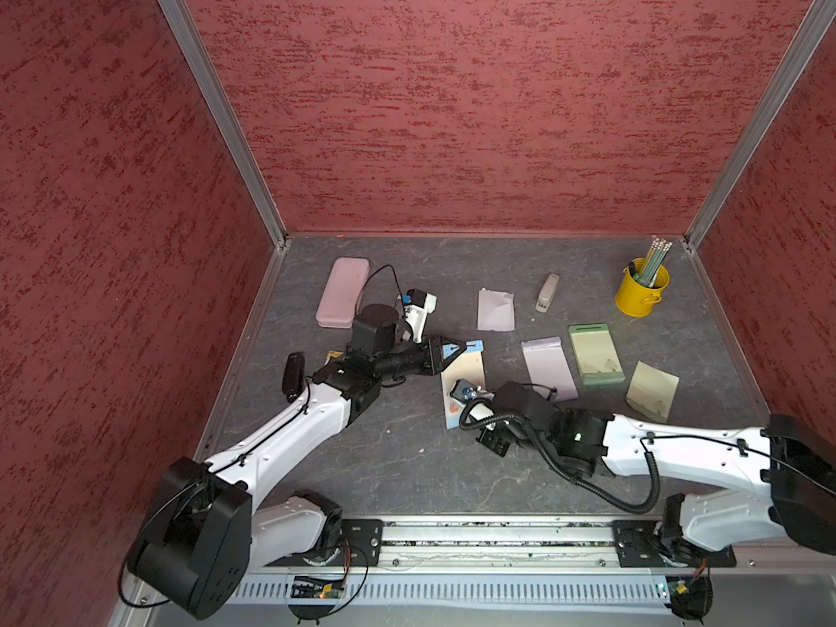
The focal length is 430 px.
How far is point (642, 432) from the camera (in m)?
0.535
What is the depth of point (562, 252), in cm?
120.7
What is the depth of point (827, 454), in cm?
45.6
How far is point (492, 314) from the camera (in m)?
1.057
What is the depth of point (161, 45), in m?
0.794
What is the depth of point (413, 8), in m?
0.802
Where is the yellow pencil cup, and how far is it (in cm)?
(634, 299), 101.8 cm
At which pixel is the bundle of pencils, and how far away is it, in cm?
(657, 249), 97.9 cm
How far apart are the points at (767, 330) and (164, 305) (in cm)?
124.8
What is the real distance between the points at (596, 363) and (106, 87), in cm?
102.4
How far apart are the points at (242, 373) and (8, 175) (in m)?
0.576
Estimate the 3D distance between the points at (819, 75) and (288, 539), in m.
1.205
